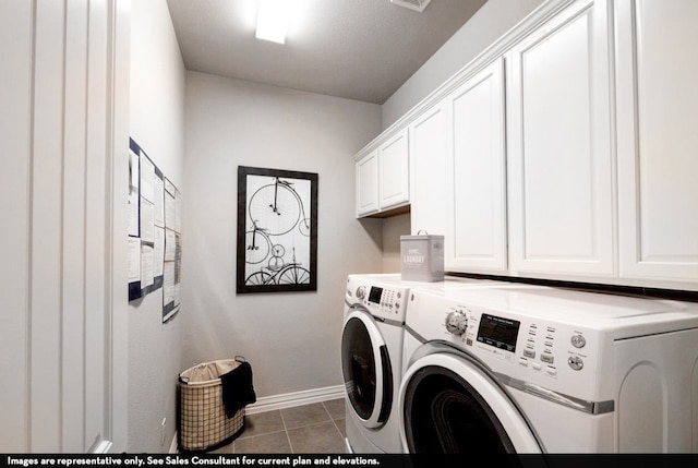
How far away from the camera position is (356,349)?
66.1 inches

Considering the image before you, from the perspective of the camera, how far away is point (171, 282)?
2.01m

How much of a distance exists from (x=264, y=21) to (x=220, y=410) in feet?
8.33

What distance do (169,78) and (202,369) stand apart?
2039mm

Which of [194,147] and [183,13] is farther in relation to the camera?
[194,147]

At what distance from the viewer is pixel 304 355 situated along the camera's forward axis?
2.82 metres

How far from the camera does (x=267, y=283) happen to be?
272cm

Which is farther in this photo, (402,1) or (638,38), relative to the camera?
(402,1)

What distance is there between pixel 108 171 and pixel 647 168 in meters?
1.43

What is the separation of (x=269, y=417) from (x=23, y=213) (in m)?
2.57

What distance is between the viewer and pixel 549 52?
124cm

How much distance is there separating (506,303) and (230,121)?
2.53 meters

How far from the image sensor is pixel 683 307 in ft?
2.83

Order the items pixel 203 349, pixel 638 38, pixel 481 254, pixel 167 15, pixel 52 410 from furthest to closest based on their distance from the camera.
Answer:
pixel 203 349 → pixel 167 15 → pixel 481 254 → pixel 638 38 → pixel 52 410

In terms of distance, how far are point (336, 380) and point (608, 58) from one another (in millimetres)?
2833

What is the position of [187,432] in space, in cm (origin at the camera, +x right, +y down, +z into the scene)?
(-106, 130, 207)

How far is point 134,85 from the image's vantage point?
127 cm

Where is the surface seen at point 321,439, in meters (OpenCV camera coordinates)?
(-0.19, 1.43, 2.22)

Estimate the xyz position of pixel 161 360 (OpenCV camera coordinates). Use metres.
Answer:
(-1.04, 0.70, 1.76)

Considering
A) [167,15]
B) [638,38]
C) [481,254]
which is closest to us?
[638,38]

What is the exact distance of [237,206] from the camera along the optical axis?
105 inches

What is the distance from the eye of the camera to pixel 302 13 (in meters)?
1.95

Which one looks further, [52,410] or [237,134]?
[237,134]
